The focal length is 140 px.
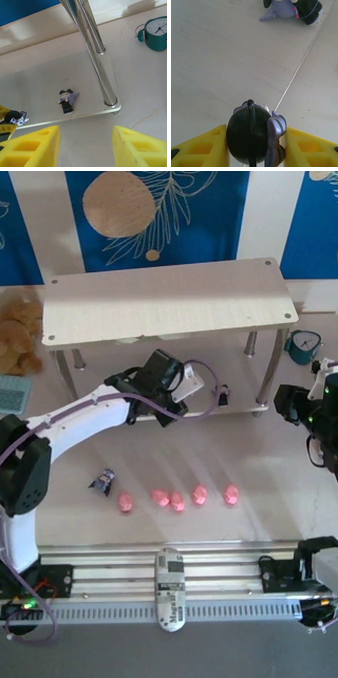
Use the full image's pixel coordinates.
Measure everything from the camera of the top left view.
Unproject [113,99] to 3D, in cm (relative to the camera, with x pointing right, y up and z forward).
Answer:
(6.2, -3.4, 28.1)

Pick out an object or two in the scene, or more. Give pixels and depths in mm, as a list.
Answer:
- shelf (43, 83): 404 mm
- metal leg (95, 55): 178 mm

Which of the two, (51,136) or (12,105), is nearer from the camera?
(51,136)

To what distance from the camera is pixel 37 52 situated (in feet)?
1.972

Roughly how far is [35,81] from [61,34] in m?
0.287

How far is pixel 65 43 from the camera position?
55.8 centimetres

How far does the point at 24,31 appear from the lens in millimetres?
593

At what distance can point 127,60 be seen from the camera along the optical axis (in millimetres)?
419

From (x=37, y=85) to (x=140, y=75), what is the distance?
0.298 meters

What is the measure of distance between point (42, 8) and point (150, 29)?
1.272ft

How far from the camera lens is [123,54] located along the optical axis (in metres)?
0.437

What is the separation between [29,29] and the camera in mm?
586

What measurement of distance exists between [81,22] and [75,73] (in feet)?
0.814

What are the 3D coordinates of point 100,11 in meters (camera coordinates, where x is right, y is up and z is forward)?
(0.064, 0.275, 0.515)

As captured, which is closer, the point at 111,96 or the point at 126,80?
the point at 111,96

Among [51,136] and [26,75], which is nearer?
[51,136]

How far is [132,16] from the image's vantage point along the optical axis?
0.510 m

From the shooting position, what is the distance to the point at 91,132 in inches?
13.75
